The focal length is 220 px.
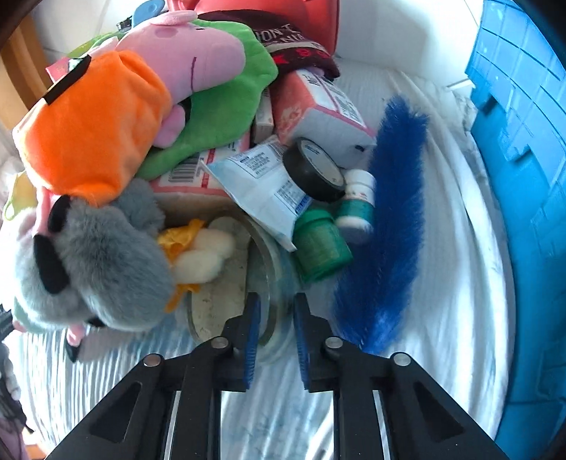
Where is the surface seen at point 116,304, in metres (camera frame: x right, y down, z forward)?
(-0.084, 0.037, 0.086)

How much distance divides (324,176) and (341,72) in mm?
343

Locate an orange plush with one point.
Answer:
(96, 124)

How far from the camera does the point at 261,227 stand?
131 mm

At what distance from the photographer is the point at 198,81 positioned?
0.427 ft

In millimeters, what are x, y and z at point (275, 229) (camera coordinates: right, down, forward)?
(-4, 0, 130)

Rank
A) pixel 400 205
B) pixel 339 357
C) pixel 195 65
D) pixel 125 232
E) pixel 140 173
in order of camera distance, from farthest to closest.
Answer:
pixel 400 205
pixel 140 173
pixel 195 65
pixel 125 232
pixel 339 357

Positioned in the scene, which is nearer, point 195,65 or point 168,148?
point 195,65

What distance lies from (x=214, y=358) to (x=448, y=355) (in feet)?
0.632

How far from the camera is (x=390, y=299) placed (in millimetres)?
142

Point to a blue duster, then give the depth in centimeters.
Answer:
(393, 218), 17.8 centimeters

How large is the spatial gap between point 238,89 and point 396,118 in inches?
7.73

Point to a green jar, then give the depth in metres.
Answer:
(321, 243), 0.147 metres

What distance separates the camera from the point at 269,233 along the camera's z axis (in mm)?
132

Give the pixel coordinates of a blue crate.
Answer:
[527,174]

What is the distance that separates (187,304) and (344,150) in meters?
0.192

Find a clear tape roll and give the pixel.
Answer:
[259, 268]

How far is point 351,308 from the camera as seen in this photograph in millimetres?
149

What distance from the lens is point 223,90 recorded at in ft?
0.525

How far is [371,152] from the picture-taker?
0.216m

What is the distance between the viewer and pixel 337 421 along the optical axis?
0.044 metres

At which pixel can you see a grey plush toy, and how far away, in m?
(96,262), 0.079 m

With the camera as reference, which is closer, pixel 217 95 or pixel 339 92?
pixel 217 95
